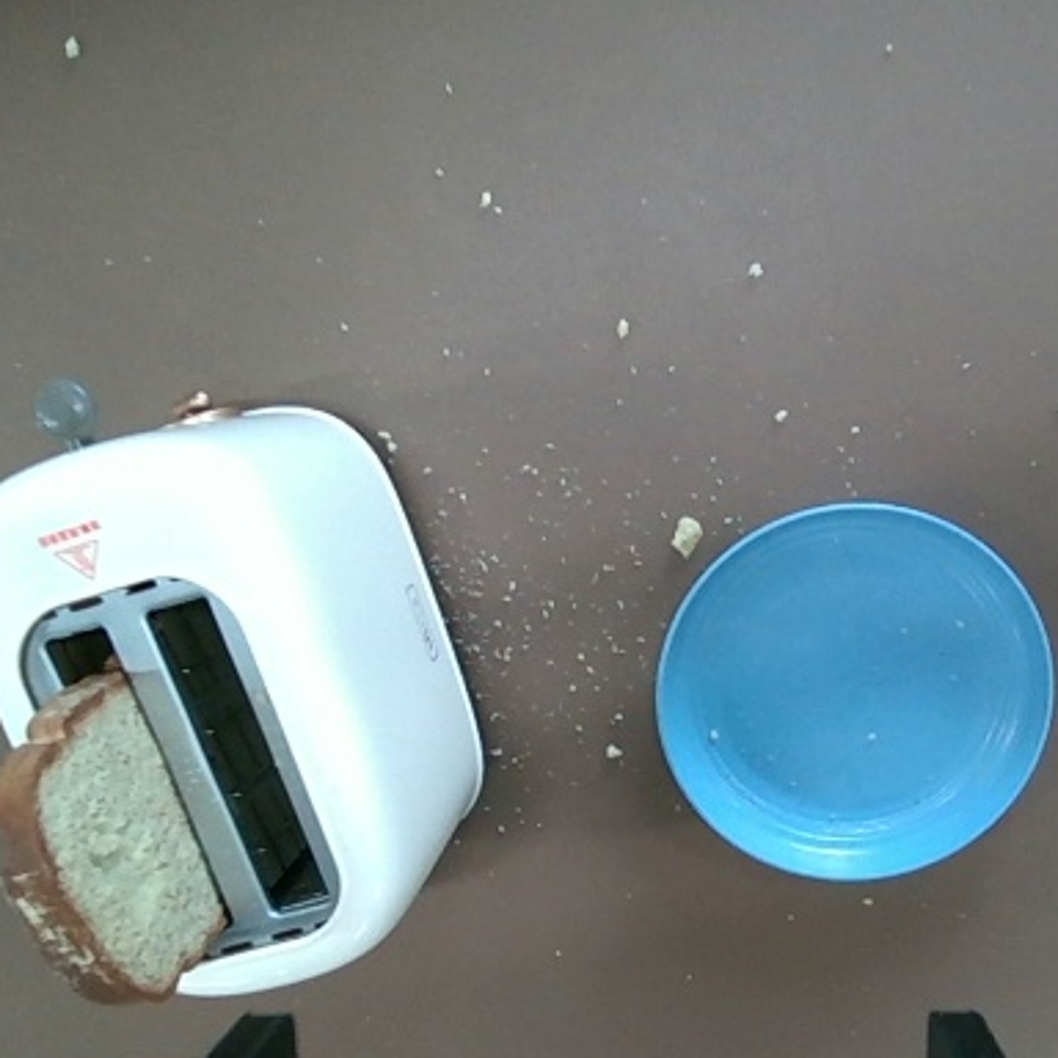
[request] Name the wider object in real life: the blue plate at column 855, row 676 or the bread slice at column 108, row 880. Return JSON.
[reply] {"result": "blue plate"}
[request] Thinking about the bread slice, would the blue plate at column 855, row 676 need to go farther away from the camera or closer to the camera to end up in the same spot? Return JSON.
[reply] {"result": "closer"}
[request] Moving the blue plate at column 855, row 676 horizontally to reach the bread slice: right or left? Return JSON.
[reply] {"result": "left"}
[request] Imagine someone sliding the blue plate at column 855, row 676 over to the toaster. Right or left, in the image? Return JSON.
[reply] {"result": "left"}
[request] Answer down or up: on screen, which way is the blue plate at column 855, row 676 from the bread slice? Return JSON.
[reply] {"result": "up"}
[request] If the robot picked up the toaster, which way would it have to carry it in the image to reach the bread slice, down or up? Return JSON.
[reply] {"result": "down"}
